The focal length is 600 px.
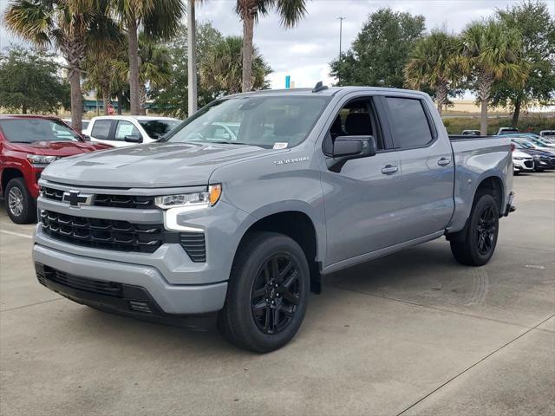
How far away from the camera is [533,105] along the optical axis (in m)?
42.4

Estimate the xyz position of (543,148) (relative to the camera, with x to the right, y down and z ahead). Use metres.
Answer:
(10.83, -2.42, 24.52)

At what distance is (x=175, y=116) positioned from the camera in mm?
45156

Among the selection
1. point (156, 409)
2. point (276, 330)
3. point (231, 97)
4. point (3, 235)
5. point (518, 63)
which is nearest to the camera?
point (156, 409)

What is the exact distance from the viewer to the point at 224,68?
101ft

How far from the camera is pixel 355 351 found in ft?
14.1

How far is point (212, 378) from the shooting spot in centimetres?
385

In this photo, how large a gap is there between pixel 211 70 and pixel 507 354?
28.9 metres

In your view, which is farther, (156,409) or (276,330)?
(276,330)

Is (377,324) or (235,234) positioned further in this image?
(377,324)

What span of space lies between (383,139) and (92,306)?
2.87 m

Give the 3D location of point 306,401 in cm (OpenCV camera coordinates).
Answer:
(17, 113, 351)

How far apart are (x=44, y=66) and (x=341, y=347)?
1428 inches

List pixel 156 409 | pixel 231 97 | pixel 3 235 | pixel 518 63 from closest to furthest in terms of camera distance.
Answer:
pixel 156 409 → pixel 231 97 → pixel 3 235 → pixel 518 63

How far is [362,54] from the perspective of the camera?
5409cm

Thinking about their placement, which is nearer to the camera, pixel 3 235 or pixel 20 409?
pixel 20 409

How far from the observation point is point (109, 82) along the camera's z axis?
3572 cm

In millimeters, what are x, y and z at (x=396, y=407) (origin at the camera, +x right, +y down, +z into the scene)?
(681, 1142, 3436)

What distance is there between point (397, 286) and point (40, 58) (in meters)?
35.2

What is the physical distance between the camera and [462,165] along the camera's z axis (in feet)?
20.6

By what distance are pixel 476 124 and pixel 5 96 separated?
127 ft

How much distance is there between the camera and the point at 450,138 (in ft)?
24.4

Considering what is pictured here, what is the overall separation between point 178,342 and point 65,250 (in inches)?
42.3
